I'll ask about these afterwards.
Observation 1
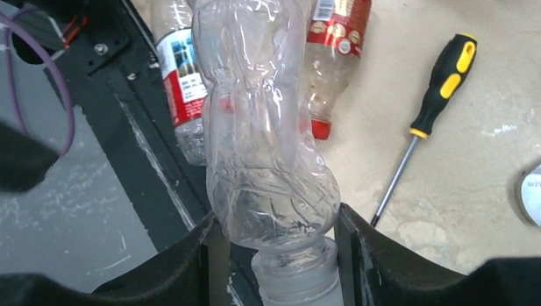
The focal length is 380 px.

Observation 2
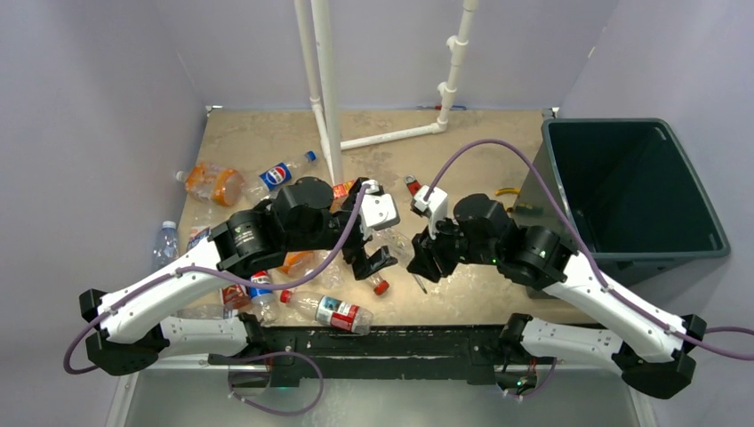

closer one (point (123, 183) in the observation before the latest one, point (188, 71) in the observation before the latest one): Point (188, 71) in the observation before the latest one.
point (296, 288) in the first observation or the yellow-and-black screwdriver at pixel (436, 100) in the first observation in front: Point (296, 288) in the first observation.
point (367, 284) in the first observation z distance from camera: 3.4 in.
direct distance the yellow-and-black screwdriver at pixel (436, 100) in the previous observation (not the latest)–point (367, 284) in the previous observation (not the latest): 11.8 in.
